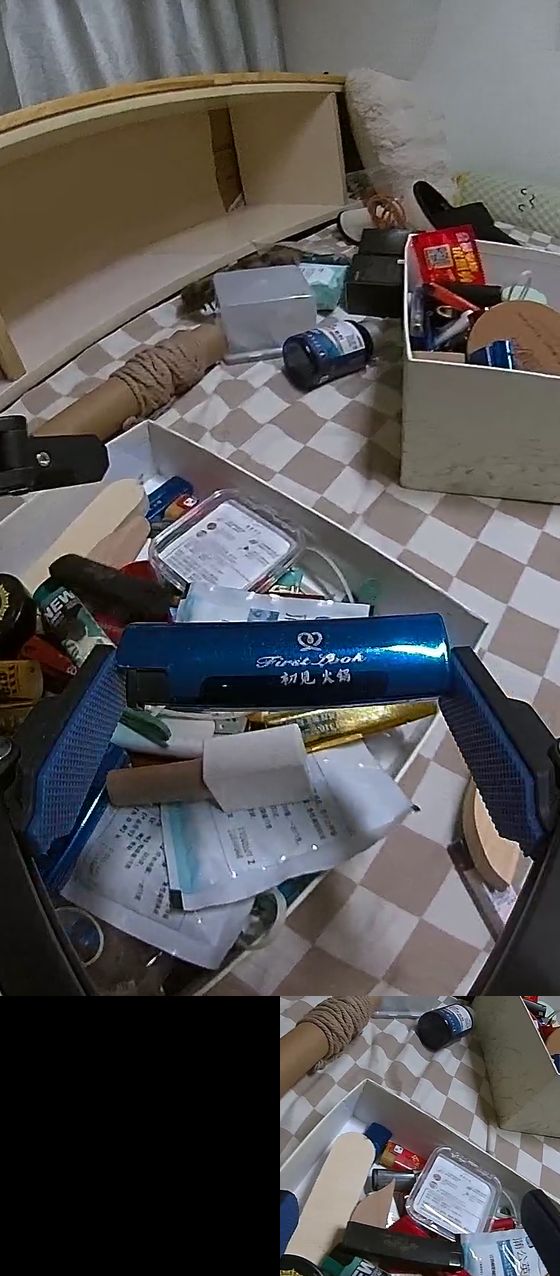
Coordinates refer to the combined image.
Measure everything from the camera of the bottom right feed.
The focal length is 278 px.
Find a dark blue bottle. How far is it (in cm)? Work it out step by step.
Location: (446, 1025)
Edge pixels: (436, 1008), (455, 1042)
Size in pixels = √((455 − 436)² + (1042 − 1008)²) = 39 px
Actual size ≈ 5.0 cm
Depth = focal length × actual size / size in pixels = 278 × 5.0 / 39 = 35.6 cm
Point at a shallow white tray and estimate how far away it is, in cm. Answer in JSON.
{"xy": [428, 1117], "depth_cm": 23.2}
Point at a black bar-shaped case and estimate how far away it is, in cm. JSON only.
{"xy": [403, 1246], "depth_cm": 16.2}
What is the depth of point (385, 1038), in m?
0.331
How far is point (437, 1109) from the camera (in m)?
0.307
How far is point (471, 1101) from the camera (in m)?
0.337
